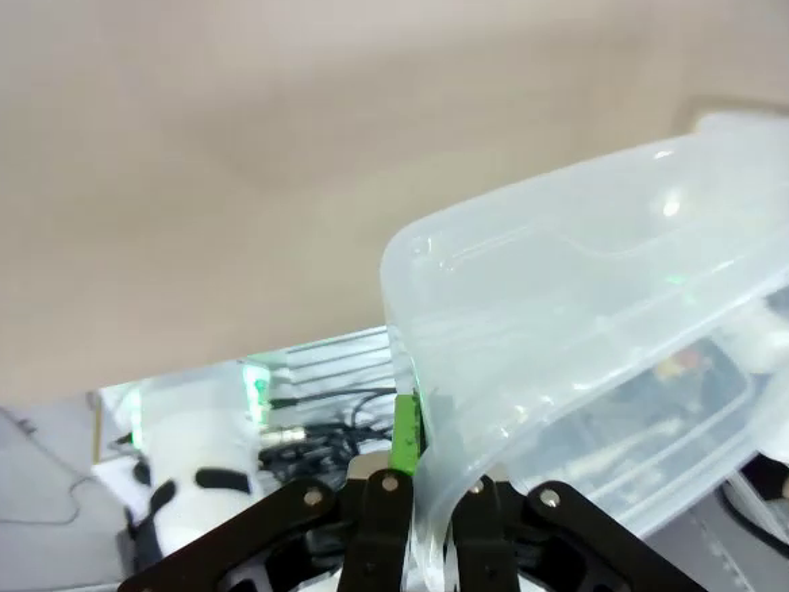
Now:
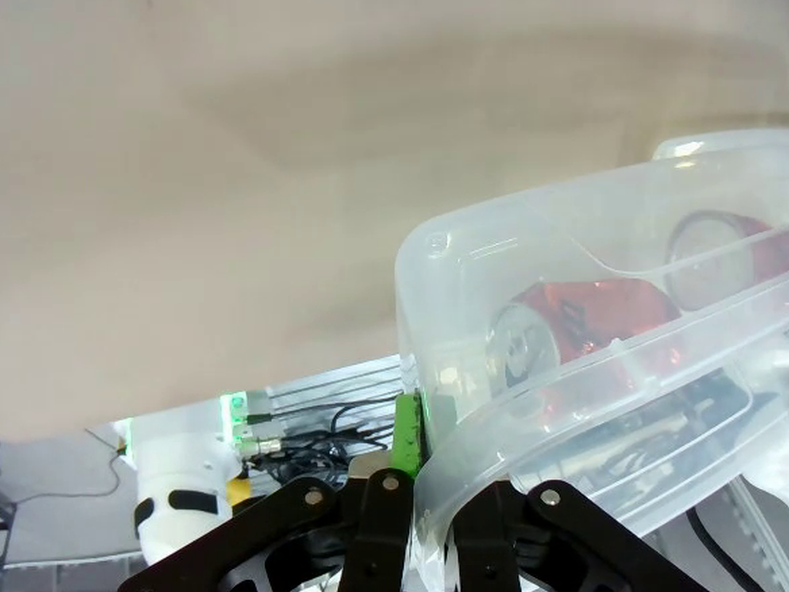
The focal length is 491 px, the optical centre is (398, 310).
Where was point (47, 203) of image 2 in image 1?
[147, 77]
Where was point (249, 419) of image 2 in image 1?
[273, 403]
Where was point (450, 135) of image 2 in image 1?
[547, 77]
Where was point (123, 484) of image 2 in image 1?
[84, 512]
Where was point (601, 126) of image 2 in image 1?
[657, 92]
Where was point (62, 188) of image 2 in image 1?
[170, 62]
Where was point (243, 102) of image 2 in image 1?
[384, 6]
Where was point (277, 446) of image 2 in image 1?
[300, 436]
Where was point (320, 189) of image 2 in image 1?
[434, 109]
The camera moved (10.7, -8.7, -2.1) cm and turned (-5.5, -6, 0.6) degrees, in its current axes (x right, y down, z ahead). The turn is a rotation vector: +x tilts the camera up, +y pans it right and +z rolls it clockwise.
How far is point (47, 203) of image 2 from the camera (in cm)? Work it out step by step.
Match in image 1: (147, 77)
Lens distortion: too large to triangulate
Depth ≈ 25.9 cm
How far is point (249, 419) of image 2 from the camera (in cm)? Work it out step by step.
Match in image 1: (273, 403)
Lens distortion: small
Without the rotation = (273, 403) rotated by (5.5, 6, -0.6) degrees = (329, 354)
Parallax in x = 329 − 249 = 80 px
Pixels from centre = 329 − 398 = -69 px
Depth = (focal length × move right − pixels from centre × move ahead) ÷ parallax = (491 × 10.7 − (-69) × (-2.1)) ÷ 80 = (5253.7 − 144.9) ÷ 80 = 5108.8 ÷ 80 = 63.9 cm
